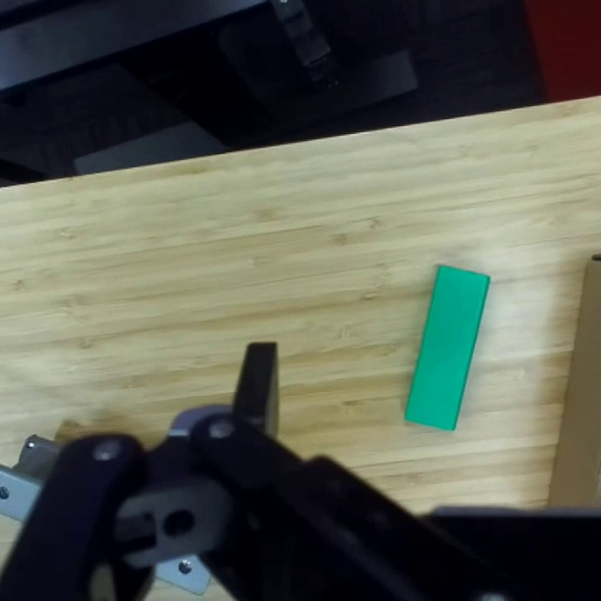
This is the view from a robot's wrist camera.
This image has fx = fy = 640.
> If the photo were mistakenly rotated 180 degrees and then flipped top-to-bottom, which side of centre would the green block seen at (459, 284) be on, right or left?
Left
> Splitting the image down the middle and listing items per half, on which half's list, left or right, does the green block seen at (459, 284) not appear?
Left
